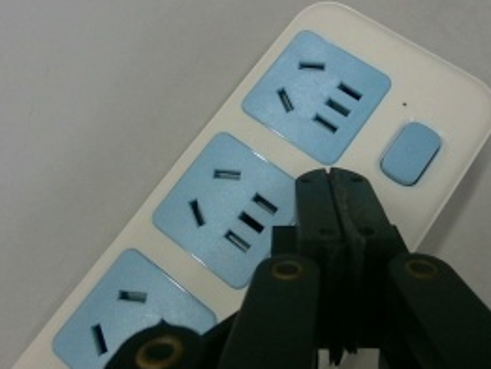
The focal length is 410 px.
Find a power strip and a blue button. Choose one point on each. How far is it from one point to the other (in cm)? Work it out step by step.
Power strip: pixel (348, 102), depth ~ 12.2 cm
Blue button: pixel (416, 145), depth ~ 11.6 cm
Gap across the image ~ 2.3 cm
Depth gap = 12.2 - 11.6 = 0.6 cm
Distance = sqrt(gap across the image**2 + depth gap**2) = sqrt(2.3**2 + 0.6**2) = 2.4 cm
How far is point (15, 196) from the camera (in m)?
0.154
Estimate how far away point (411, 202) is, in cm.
11.3
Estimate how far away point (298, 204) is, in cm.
8.6
